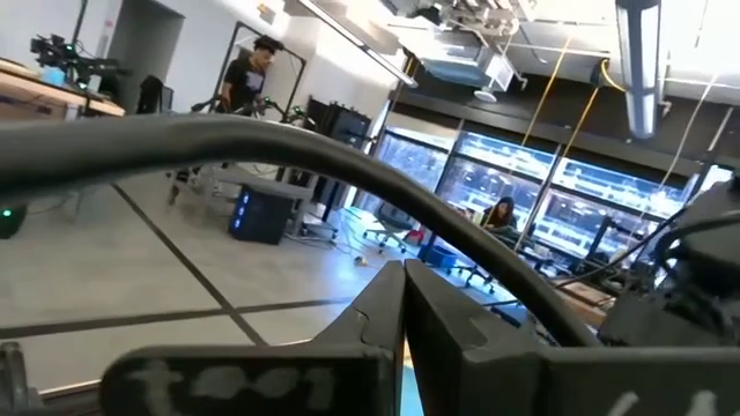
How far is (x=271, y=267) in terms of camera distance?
3.197 meters

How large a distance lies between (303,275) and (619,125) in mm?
3555

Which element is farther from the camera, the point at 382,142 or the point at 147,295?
the point at 382,142

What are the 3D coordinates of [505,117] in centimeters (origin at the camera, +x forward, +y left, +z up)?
(456.5, -163.1, 115.4)

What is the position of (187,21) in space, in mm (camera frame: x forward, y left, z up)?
(4396, 2188, 2257)

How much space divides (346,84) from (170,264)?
3378 millimetres

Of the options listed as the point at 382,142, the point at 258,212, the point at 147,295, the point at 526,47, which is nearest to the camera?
the point at 147,295

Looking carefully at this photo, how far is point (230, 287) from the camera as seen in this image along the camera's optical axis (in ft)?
8.398

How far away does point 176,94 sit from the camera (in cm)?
448.9

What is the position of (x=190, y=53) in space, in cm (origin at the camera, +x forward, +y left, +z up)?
(448.0, 219.9, 190.6)

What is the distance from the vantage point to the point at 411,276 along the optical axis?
9.2 centimetres

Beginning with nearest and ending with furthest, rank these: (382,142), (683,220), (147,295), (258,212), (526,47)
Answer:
(683,220) → (147,295) → (258,212) → (526,47) → (382,142)

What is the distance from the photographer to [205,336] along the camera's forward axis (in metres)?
1.908

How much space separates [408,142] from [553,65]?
1964 mm

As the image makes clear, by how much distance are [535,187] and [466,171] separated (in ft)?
2.808

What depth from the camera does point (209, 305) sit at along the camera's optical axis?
222.1cm

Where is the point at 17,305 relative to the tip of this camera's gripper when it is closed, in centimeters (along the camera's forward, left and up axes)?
(152.0, 156.8, -39.5)

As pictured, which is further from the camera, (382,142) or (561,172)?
(382,142)

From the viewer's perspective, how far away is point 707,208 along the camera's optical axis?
247 mm

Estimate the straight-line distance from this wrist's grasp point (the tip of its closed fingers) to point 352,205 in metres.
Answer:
5.133

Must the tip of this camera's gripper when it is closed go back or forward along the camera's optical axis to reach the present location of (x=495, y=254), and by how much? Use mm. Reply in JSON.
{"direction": "back", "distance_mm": 34}

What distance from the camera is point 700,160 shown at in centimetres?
348.7

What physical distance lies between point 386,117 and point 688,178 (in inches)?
140.25

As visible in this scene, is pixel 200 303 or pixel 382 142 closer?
pixel 200 303

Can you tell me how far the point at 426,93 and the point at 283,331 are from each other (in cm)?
401.1

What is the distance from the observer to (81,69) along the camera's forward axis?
2.705 meters

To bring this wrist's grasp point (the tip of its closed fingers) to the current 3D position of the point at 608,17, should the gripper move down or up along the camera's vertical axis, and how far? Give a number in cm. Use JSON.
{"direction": "up", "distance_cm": 172.5}
